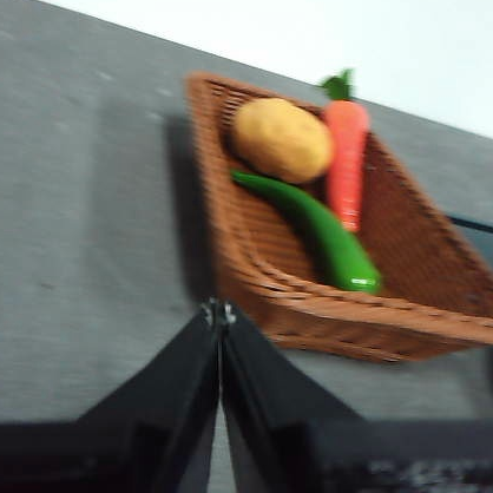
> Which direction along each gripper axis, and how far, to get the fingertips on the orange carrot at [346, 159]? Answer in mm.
The TCP reaches the orange carrot at [346, 159] after a tool-frame translation of 108 mm right, 48 mm down and 331 mm forward.
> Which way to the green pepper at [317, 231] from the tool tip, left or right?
Right!
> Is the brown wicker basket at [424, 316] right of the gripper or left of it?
Right!
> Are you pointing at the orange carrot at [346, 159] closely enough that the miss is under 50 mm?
no
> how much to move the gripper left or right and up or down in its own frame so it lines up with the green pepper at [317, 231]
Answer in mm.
The sideways and vertical offset from the gripper's axis to the green pepper at [317, 231] is 69 mm right and 75 mm down.
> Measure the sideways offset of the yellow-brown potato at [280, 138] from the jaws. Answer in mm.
Should be 50 mm right.
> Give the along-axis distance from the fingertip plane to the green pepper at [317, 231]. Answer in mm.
Approx. 235 mm.
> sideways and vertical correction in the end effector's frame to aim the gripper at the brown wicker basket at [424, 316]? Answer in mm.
It's 106 mm right and 77 mm down in the gripper's frame.
